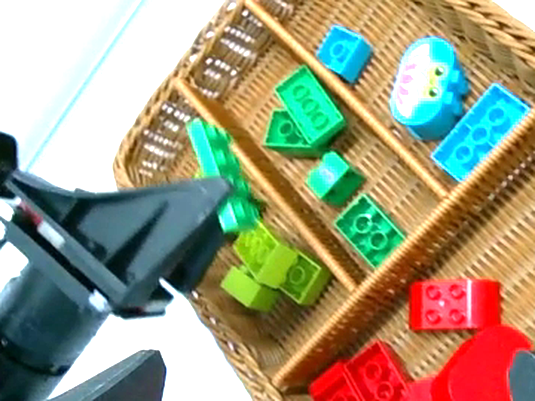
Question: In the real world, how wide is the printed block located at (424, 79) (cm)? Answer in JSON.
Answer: {"result_cm": 4.8}

